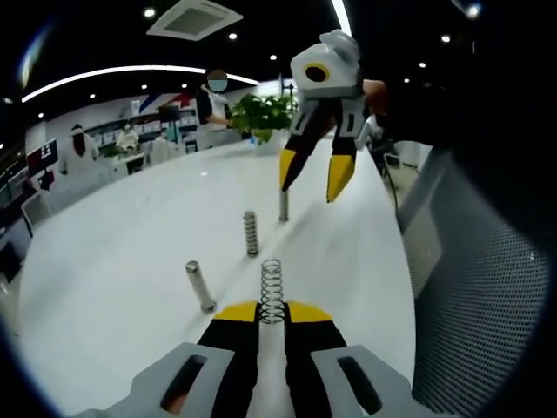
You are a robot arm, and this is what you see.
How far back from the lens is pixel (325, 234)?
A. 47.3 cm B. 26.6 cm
B.

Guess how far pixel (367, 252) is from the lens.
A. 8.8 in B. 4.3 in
A.

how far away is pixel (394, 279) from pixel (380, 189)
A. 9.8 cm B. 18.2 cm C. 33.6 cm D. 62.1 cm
C.

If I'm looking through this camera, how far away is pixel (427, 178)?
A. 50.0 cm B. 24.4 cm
B.

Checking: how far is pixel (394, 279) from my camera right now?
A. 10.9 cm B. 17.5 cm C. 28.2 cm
B.

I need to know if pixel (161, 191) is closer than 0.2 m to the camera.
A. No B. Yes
A.

